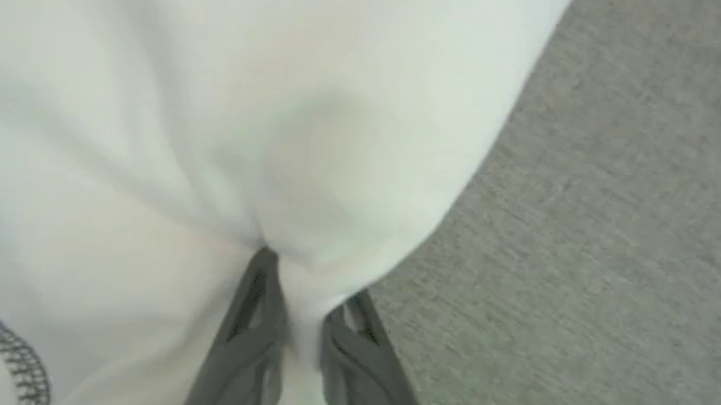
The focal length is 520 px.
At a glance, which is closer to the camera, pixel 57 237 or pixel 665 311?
pixel 57 237

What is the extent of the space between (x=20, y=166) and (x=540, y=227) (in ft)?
0.35

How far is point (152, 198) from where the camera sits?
0.10 metres

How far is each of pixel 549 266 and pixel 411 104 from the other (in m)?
0.04

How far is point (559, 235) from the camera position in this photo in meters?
0.11

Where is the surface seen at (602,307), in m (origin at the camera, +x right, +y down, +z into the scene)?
(0.050, 0.022, 0.115)

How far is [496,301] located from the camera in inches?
4.35

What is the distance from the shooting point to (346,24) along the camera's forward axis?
98 millimetres

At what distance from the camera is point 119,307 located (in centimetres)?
9.6

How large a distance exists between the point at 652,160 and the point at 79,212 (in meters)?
0.12

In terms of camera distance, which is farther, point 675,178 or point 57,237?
point 675,178

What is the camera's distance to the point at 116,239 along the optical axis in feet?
0.32

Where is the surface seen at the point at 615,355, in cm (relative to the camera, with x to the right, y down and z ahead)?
(5.3, 3.2, 11.5)

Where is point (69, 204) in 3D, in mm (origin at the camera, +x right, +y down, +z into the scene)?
(-58, 0, 95)

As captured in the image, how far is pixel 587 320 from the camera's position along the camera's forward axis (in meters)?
0.11

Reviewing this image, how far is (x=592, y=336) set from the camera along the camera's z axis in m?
0.11

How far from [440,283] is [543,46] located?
2.05 inches

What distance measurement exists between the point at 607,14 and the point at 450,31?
0.04 m

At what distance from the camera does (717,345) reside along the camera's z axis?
0.12 metres

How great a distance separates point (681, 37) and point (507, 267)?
6.1cm
